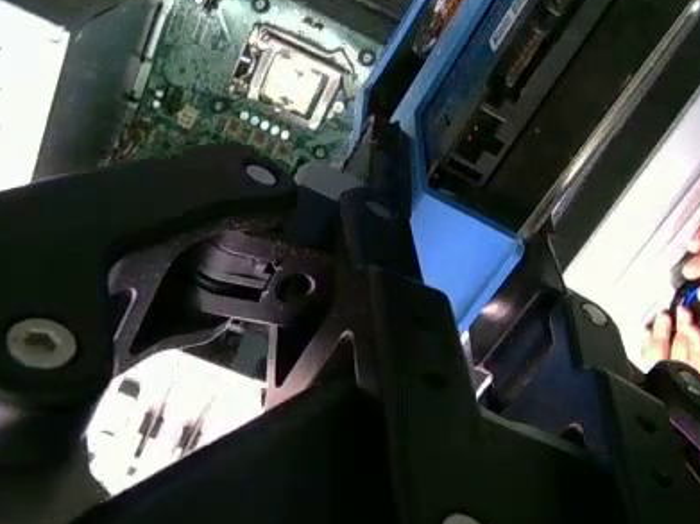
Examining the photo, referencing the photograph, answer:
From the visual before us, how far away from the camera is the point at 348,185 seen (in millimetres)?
124

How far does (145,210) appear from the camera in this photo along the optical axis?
0.091 m

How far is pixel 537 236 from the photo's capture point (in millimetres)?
138

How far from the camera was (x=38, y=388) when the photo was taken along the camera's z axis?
0.214ft

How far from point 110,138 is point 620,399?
459 mm

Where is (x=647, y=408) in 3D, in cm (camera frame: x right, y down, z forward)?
(4.1, 2.0, 9.5)

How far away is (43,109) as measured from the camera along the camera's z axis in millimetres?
345

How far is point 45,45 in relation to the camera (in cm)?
32.8

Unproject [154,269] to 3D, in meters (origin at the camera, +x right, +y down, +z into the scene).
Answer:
(-0.025, 0.001, 0.092)

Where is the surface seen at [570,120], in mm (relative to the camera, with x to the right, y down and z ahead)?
(42, -27, 131)

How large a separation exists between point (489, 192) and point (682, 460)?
6.6 cm

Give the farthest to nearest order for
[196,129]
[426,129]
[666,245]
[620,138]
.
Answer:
[666,245] → [196,129] → [620,138] → [426,129]

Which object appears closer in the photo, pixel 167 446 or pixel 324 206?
pixel 324 206

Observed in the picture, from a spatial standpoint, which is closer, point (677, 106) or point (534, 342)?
point (534, 342)

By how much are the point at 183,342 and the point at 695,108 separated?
1.545 ft

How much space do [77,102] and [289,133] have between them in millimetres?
146

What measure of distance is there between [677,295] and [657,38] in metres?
0.459

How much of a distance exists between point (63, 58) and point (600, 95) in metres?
0.276

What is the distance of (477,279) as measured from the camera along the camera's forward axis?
13.7 centimetres

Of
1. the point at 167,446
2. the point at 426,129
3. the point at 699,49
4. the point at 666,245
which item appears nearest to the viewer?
the point at 426,129

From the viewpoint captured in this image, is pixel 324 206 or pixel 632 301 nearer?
pixel 324 206

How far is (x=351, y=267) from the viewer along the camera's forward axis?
3.98 inches

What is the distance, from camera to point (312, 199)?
11.6 centimetres
